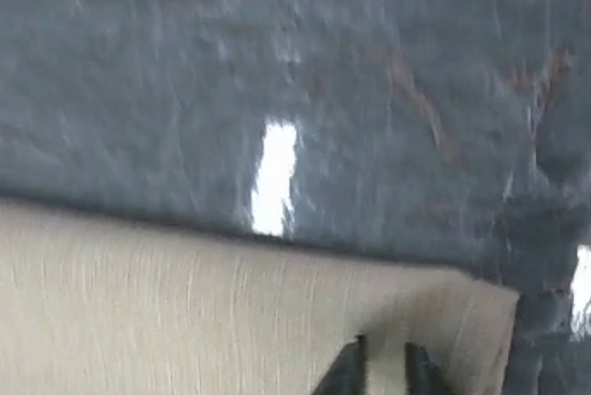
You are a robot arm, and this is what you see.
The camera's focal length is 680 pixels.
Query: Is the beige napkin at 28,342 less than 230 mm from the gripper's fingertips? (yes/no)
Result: yes
